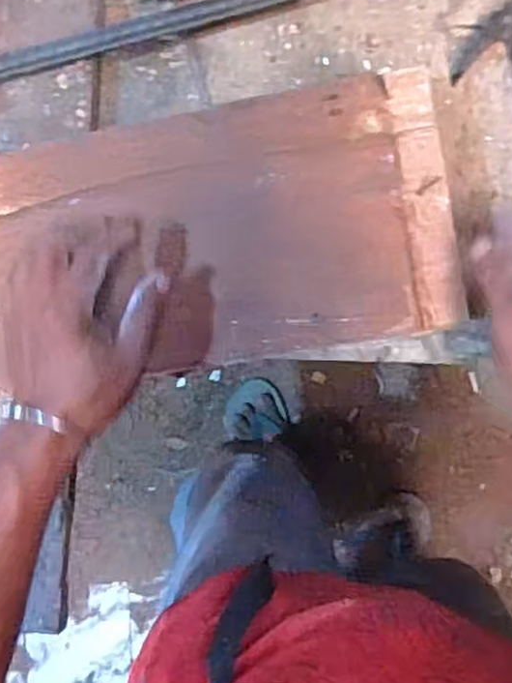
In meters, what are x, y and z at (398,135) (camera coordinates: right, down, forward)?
(0.102, -0.148, 0.519)

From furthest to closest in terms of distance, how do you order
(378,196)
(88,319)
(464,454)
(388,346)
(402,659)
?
(464,454)
(388,346)
(378,196)
(88,319)
(402,659)

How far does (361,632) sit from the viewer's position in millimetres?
427

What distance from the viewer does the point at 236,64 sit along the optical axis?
0.603 metres

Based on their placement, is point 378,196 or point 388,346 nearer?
point 378,196

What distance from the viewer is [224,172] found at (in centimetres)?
52.5

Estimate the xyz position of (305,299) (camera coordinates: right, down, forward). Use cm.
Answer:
(3.6, -3.0, 51.4)

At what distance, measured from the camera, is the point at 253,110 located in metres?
0.520

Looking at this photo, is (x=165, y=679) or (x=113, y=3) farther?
(x=113, y=3)

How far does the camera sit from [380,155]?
517mm

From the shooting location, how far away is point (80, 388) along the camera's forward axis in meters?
0.422

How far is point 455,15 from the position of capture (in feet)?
1.968

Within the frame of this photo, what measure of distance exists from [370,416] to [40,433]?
2.816 ft

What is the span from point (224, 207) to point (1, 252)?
7.09 inches

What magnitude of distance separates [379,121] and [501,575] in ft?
3.187

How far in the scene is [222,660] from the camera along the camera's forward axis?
17.31 inches

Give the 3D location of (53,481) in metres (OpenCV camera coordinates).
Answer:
(-0.125, 0.086, 0.423)

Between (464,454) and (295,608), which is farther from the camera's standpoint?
(464,454)

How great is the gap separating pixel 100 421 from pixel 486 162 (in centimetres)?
37.7

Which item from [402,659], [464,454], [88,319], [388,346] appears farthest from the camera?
[464,454]

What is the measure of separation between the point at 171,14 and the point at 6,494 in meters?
0.397

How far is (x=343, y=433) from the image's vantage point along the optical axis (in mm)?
1214

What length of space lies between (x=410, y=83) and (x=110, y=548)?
1.048 meters
